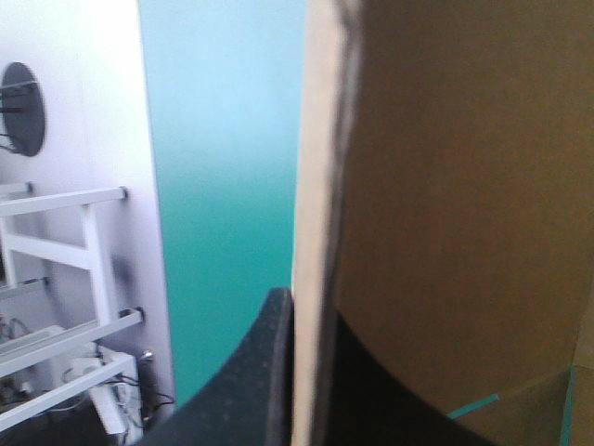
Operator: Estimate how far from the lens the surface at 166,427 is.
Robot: Roughly 6 centimetres from the viewpoint.
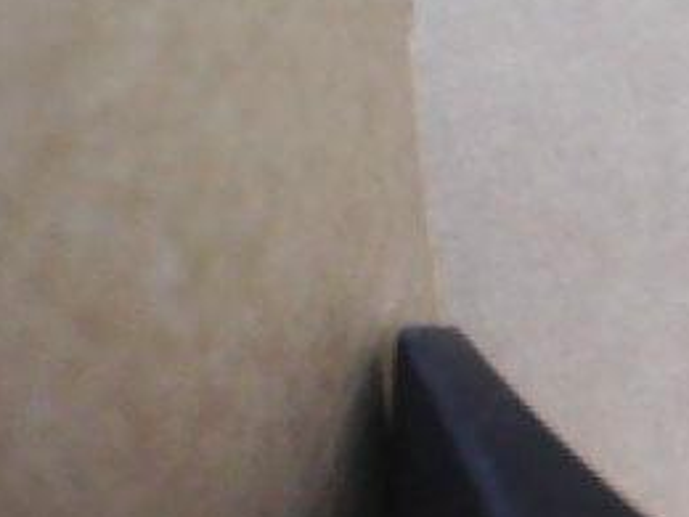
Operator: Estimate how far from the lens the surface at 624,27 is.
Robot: Roughly 19 centimetres from the viewpoint.
